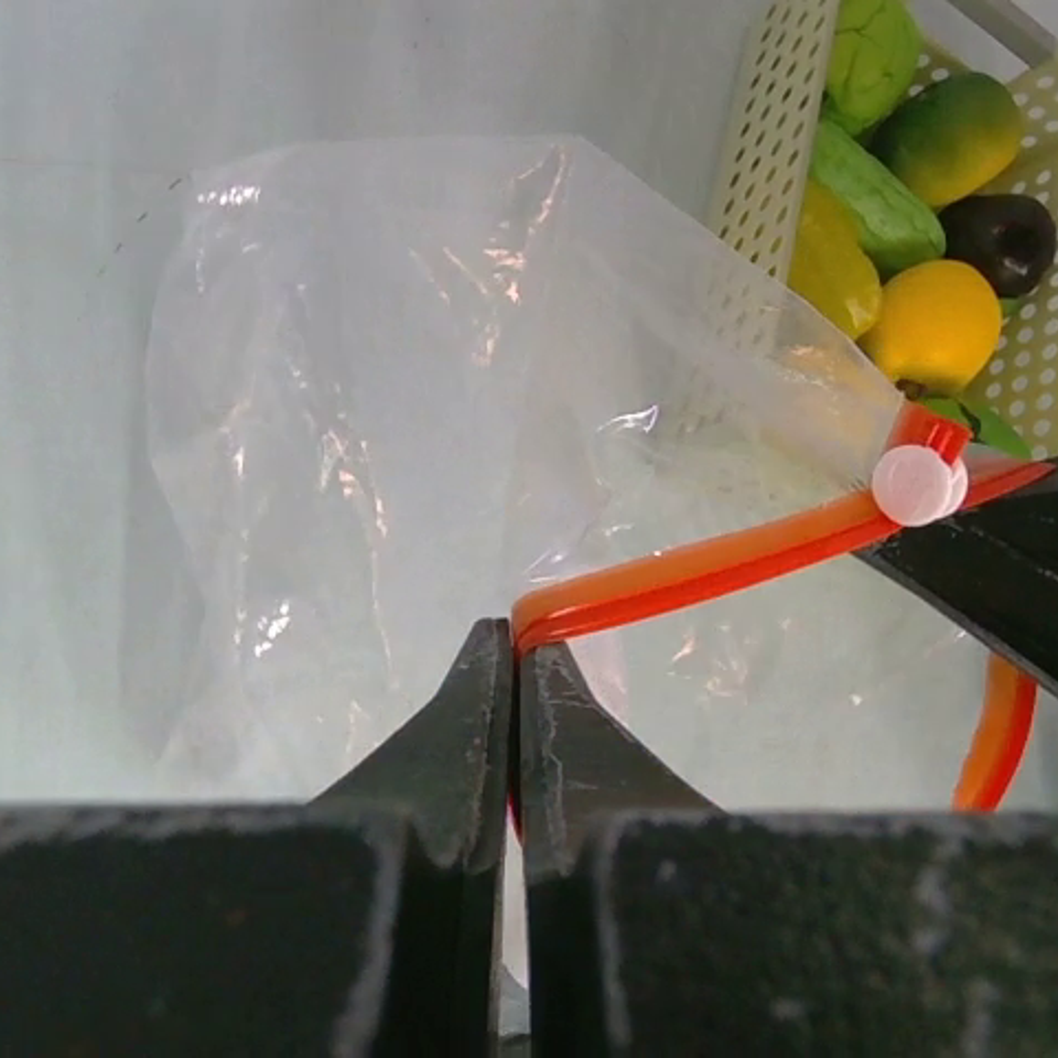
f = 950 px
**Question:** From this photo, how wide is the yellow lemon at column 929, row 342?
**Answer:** 6.2 centimeters

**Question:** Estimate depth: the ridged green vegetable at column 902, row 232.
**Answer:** 47.8 centimeters

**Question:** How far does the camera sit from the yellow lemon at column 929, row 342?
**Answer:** 45.5 centimeters

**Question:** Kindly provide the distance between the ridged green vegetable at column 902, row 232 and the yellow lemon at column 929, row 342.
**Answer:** 6.5 centimeters

